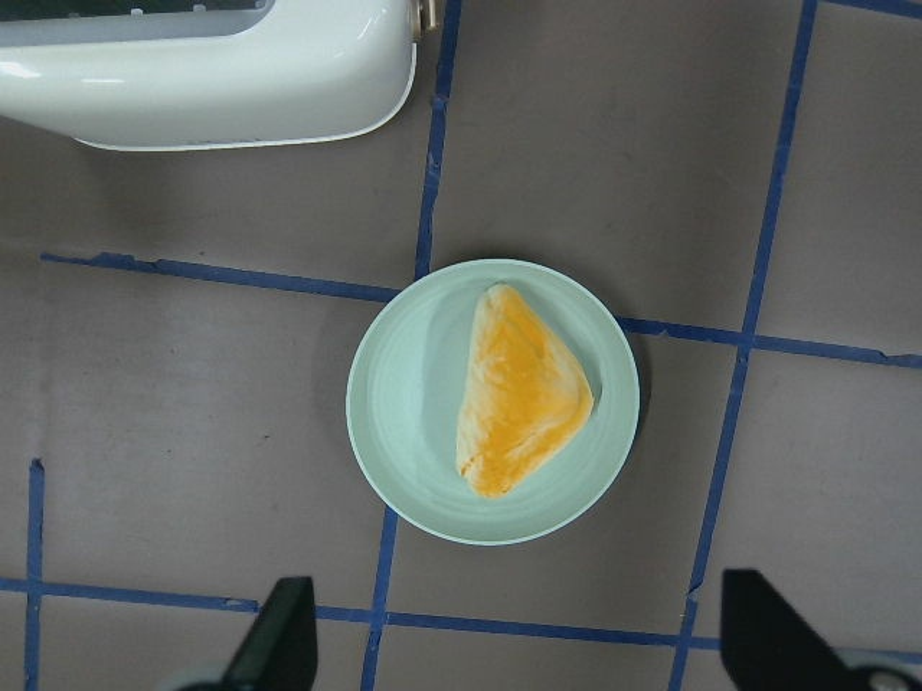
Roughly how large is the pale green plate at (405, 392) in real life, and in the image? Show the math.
Actual size ≈ 20.1 cm
Edge pixels: (346, 401), (638, 401)
Size in pixels = 638 − 346 = 292 px
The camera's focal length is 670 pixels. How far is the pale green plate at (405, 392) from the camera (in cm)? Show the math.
Distance = focal length × actual size / size in pixels = 670 × 20.1 / 292 = 46.1 cm
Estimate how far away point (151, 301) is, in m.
0.445
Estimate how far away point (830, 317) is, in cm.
48.4
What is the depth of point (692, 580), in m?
0.510
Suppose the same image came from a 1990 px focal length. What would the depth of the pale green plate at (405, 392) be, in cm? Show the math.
Distance = focal length × actual size / size in pixels = 1990 × 20.1 / 292 = 137.0 cm
